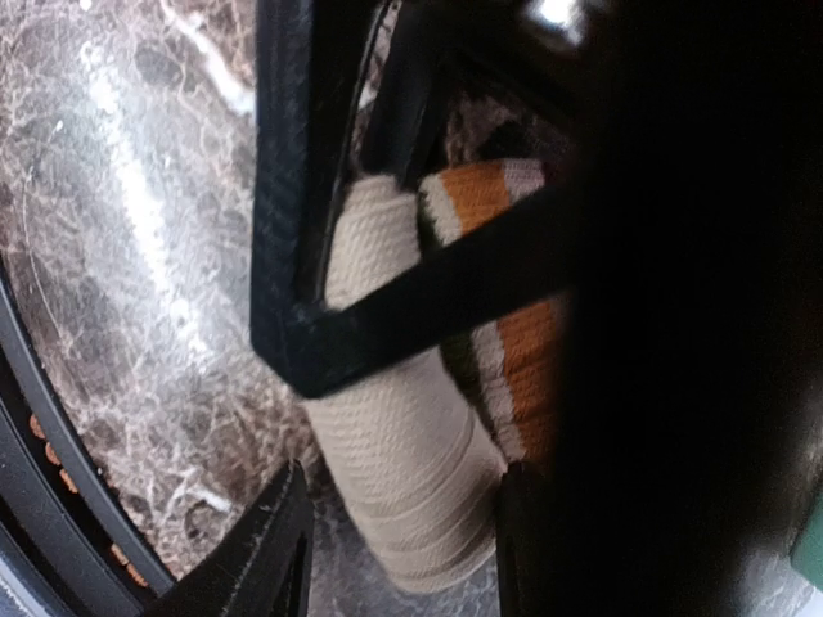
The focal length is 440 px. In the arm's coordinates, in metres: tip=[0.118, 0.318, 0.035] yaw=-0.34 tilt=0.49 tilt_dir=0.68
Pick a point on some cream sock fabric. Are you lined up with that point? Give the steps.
Cream sock fabric: pixel (413, 459)
Spot straight below the gripper: (404, 466)
Gap right in the picture ≈ 0.000 m
Gap up in the picture ≈ 0.004 m
Picture right, in the arm's axes = (cos(yaw), sin(yaw)) = (cos(-0.34), sin(-0.34)) = (0.943, -0.333)
Picture up, in the arm's axes = (-sin(yaw), cos(yaw)) = (0.333, 0.943)
Move = gap right × picture right + gap up × picture up = 0.000 × (0.943, -0.333) + 0.004 × (0.333, 0.943) = (0.001, 0.004) m
New position = tip + move = (0.118, 0.318) + (0.001, 0.004) = (0.119, 0.322) m
Distance to move = √(0.001² + 0.004²) = 0.004 m
Lined up (within 0.02 m)? 0.004 < 0.02, so yes
